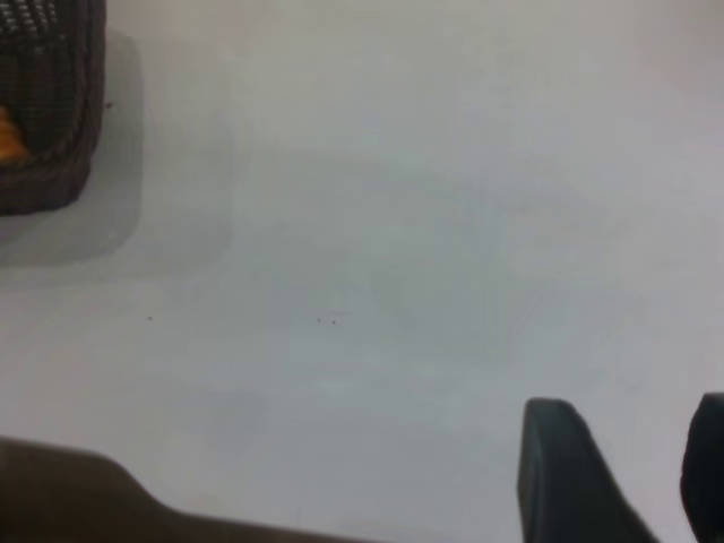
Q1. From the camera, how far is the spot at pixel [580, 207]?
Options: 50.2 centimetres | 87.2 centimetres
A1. 50.2 centimetres

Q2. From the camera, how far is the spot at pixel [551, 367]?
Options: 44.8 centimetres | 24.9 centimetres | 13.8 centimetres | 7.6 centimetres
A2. 44.8 centimetres

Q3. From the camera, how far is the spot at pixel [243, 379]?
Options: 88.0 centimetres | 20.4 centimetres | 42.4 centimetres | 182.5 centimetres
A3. 42.4 centimetres

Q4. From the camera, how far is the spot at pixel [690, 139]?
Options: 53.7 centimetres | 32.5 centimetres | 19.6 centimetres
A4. 53.7 centimetres

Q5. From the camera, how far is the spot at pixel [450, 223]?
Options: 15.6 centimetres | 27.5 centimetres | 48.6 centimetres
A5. 48.6 centimetres

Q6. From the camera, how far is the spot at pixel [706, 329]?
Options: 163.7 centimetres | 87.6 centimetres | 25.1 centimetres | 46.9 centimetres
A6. 46.9 centimetres

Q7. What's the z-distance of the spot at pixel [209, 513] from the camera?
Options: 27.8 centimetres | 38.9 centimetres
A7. 38.9 centimetres

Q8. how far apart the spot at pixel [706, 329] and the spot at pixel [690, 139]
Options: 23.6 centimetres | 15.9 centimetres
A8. 15.9 centimetres

